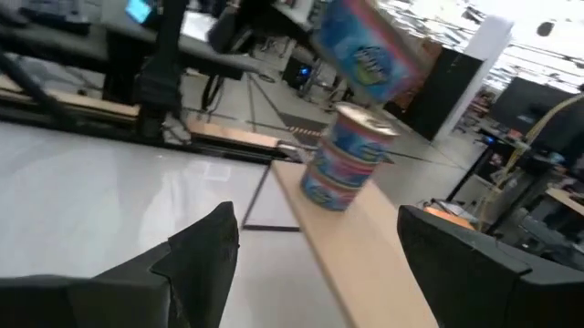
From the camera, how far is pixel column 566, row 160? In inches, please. About 92.8 in.
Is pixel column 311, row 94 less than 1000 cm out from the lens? Yes.
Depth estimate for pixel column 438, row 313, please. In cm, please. Estimated at 8.5 cm.
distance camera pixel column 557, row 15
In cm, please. Maybe 434.8 cm.
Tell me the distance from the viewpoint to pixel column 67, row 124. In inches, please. About 21.5 in.
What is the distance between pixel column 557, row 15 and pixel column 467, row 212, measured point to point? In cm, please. It's about 359.9 cm.
